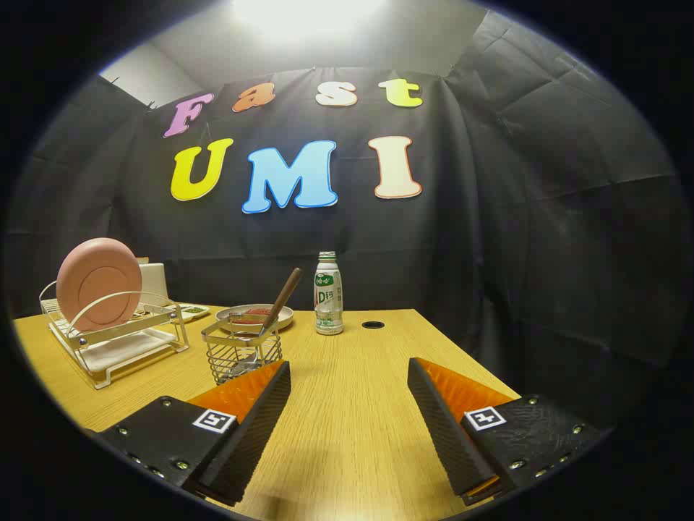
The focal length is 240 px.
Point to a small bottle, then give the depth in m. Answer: (328, 292), 0.50 m
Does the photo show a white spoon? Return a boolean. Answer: False
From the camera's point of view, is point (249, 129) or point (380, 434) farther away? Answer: Point (249, 129).
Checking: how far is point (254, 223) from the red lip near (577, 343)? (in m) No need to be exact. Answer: Not in this picture.
